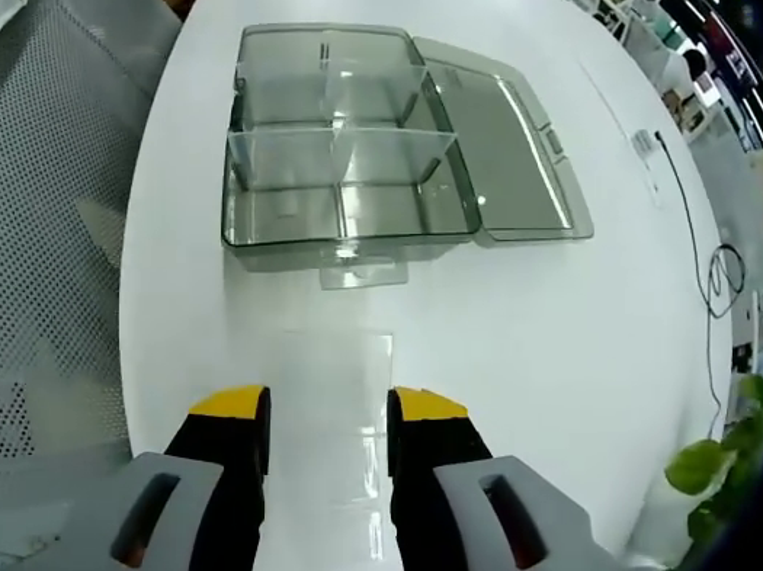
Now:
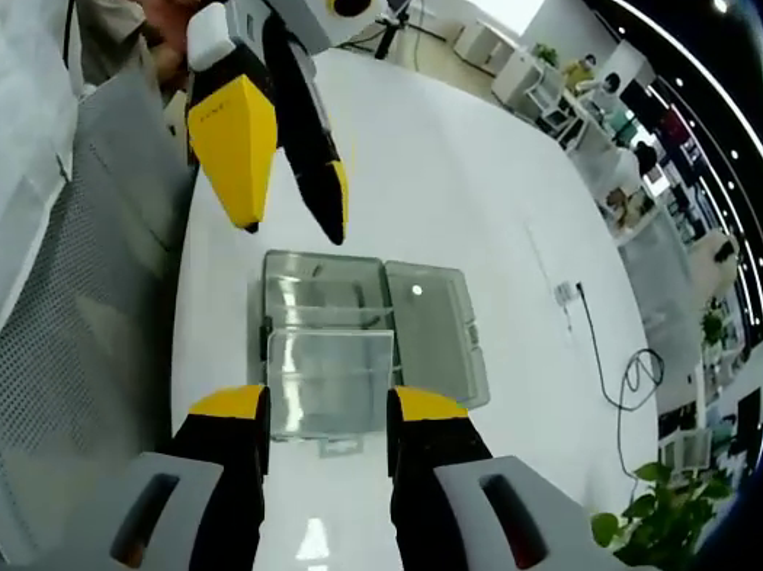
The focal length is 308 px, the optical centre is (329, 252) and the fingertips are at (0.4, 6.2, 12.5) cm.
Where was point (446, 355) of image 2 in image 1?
[520, 164]
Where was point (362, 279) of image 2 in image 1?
[389, 70]
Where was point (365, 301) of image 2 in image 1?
[396, 92]
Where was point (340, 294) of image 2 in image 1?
[360, 84]
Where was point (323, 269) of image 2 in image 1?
[330, 49]
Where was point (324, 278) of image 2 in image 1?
[334, 62]
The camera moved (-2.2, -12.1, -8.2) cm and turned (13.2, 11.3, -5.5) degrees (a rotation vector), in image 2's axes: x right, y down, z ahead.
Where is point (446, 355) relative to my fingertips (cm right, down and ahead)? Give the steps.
Match in image 1: (520, 164)
Lens distortion: too large to triangulate
Estimated depth ≈ 29.9 cm
Right of the camera ≈ 12.5 cm
Down from the camera ≈ 11.0 cm
From the fingertips = (right, down, depth) - fingertips = (12.5, 11.0, 29.9) - (0.4, 6.2, 12.5) = (12.1, 4.8, 17.4) cm
Would closing now pinch that exact spot? no
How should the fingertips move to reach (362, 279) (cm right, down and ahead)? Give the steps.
Match in image 1: (389, 70)
Lens distortion: too large to triangulate
Estimated depth ≈ 32.5 cm
Right of the camera = (x - centre x) * depth / focal length = (362 - 329) * 32.5 / 308 = 3.5 cm
Down from the camera = (y - centre y) * depth / focal length = (279 - 252) * 32.5 / 308 = 2.8 cm
From the fingertips = (right, down, depth) - fingertips = (3.5, 2.8, 32.5) - (0.4, 6.2, 12.5) = (3.1, -3.4, 20.0) cm
Would closing now pinch that exact spot? no
